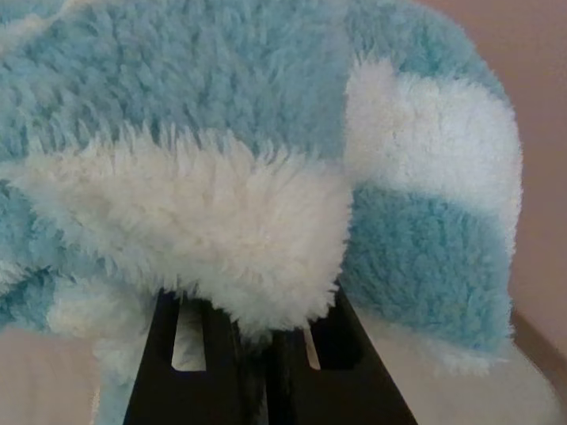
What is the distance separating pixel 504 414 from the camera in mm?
298

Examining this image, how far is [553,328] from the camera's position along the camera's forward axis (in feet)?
0.948

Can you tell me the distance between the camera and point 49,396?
0.365m

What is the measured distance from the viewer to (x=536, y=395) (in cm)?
28.0

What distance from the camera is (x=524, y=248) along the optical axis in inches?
11.65

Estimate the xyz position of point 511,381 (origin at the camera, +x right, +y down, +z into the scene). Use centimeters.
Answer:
(12.1, 9.2, 29.1)

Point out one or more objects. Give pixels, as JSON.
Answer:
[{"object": "cloth", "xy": [185, 162]}]

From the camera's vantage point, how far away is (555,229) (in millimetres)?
280

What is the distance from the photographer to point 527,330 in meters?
0.298

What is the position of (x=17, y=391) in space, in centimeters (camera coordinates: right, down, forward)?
(-20.6, 13.9, 36.3)

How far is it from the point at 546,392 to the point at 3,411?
1.163 feet

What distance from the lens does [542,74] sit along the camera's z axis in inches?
10.82
